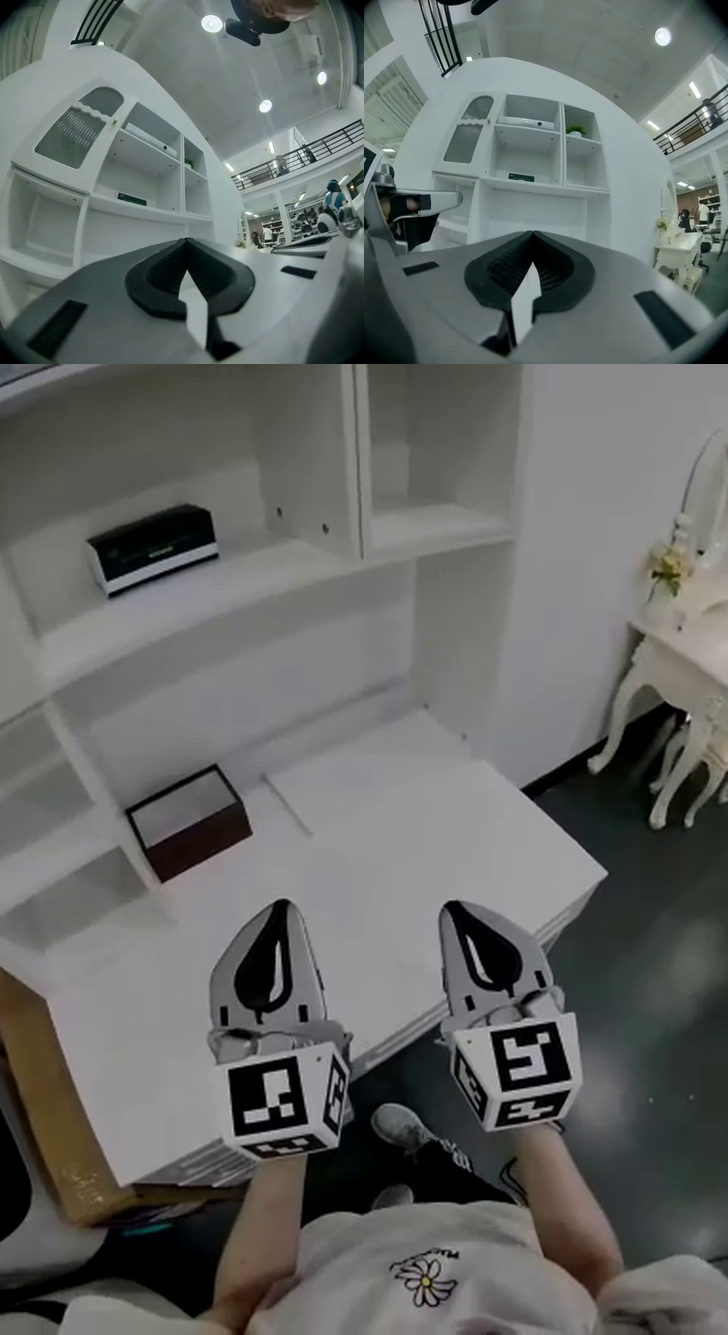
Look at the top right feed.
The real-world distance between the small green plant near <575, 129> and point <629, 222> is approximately 0.910 m.
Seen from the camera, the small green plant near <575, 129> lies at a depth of 0.702 m.
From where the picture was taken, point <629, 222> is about 0.813 m away.
